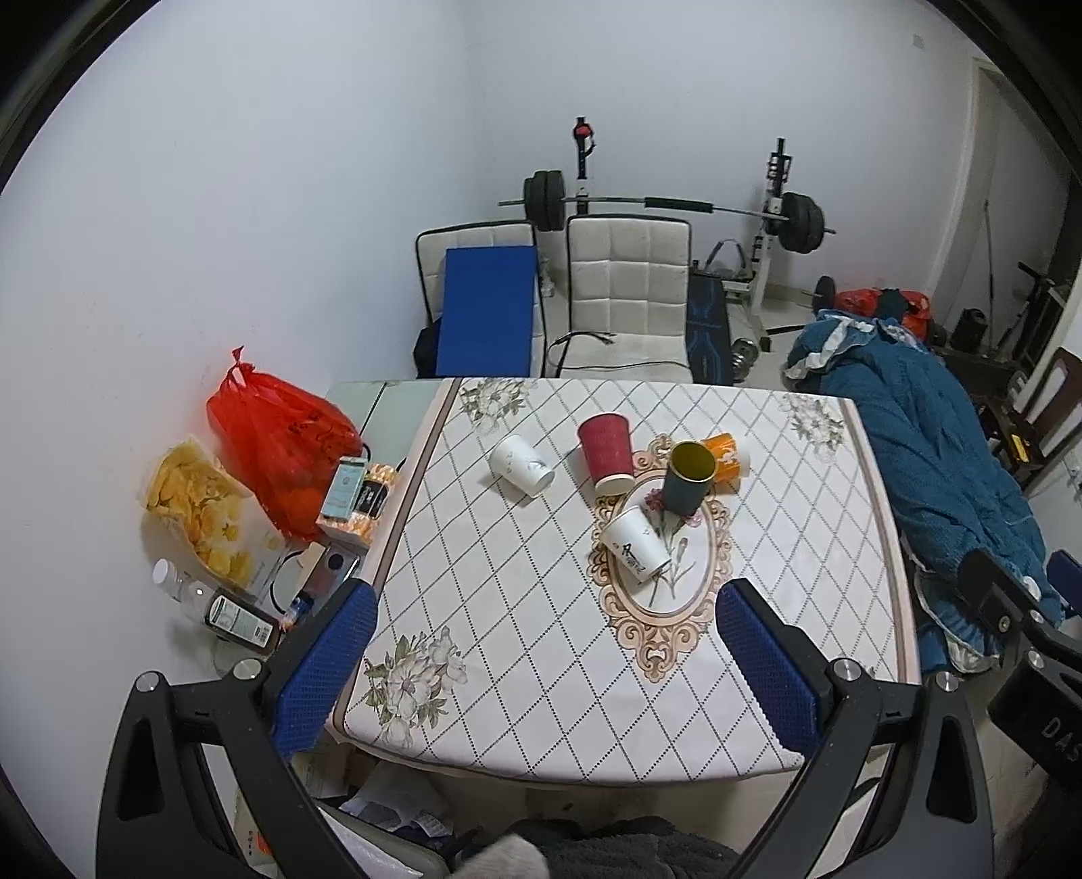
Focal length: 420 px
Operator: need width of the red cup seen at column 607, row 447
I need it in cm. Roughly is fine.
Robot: 7cm.
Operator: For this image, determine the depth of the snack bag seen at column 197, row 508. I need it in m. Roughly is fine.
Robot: 0.43m.
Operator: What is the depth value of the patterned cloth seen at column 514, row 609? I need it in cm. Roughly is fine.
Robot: 54cm.
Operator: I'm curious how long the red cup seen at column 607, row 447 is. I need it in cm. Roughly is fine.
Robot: 13cm.
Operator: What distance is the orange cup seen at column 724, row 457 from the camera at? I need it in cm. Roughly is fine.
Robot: 59cm.
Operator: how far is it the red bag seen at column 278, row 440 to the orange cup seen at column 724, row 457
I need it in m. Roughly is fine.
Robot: 0.70m.
